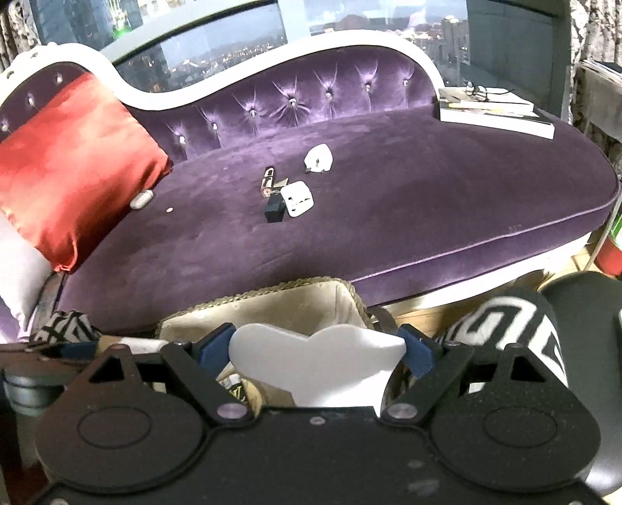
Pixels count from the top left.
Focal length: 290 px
I'm about to grab the adapter. How wide is it?
[1] 0.12 m
[2] 0.04 m
[3] 0.07 m
=> 2
